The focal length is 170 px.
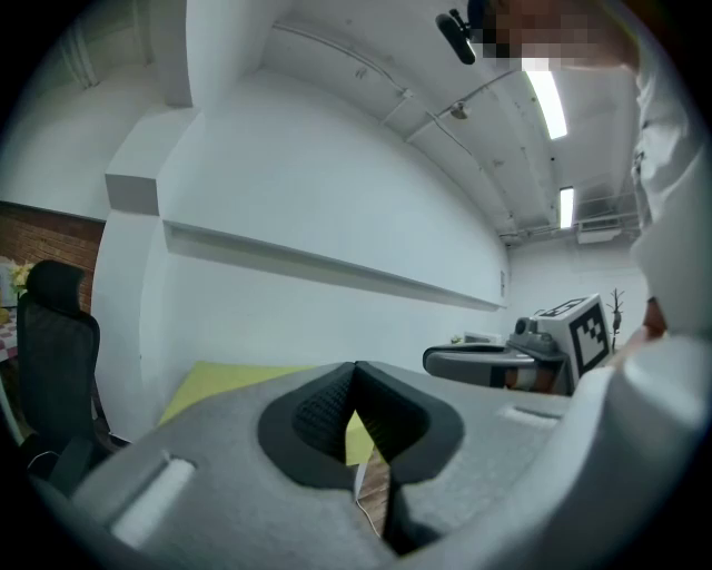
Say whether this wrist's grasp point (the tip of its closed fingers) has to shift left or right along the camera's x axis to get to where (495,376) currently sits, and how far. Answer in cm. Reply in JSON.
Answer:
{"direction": "right", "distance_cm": 10.1}

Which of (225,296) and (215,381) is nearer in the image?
(215,381)

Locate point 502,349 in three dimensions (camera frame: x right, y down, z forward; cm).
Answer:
(16.2, 7.5, 14.5)

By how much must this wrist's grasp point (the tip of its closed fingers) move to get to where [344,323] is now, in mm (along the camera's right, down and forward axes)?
(-101, 264, 1151)

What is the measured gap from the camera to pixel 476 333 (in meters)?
1.781

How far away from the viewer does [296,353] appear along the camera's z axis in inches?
41.93

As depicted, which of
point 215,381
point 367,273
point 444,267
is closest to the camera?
point 215,381

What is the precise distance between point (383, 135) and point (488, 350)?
2.027m

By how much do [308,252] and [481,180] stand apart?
2634mm

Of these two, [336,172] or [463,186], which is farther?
[463,186]

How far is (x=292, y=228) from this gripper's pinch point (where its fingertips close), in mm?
995

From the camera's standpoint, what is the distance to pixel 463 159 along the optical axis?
1662 mm

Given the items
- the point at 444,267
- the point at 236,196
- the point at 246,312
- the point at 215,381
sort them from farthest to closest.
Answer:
the point at 444,267
the point at 246,312
the point at 236,196
the point at 215,381

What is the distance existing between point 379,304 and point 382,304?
2.4cm

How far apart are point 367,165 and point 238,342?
64.77 inches

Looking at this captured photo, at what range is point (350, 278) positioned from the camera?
1.311 metres

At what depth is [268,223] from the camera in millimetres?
874

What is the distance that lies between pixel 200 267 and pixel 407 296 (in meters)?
1.677

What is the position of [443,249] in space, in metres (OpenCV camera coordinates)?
(0.972, -0.360, 1.745)

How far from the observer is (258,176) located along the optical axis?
33.01 inches

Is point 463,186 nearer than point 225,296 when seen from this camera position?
No

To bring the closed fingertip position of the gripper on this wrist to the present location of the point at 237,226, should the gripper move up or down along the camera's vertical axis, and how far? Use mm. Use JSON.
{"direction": "up", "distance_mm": 358}

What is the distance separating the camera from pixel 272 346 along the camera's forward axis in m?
0.989

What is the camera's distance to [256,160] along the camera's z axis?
0.825 meters

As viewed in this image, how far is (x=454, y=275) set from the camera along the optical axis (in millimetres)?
1852

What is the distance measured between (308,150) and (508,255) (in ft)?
16.349

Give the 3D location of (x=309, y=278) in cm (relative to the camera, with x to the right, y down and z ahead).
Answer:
(-32.5, -2.2, 114.7)
